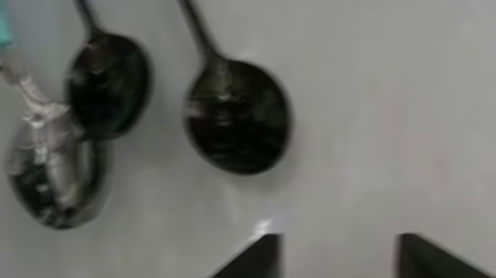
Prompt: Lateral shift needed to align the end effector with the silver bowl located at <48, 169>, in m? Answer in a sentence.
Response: The left/right gap between the gripper fingers and the silver bowl located at <48, 169> measures 0.099 meters to the left.

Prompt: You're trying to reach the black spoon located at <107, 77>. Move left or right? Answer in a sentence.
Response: Aligning the TCP with the black spoon located at <107, 77> requires a shift to the left.

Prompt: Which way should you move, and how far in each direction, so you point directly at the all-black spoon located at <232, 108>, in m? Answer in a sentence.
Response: To center the all-black spoon located at <232, 108> on the tool axis, the gripper moves 0.036 meters to the left and 0.016 meters up.

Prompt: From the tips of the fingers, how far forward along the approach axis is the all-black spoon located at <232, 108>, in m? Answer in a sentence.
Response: The fingertips would draw level with the all-black spoon located at <232, 108> after a forward move of 0.077 meters.

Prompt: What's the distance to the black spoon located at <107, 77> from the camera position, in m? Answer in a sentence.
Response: The black spoon located at <107, 77> sits 0.182 meters from the camera.

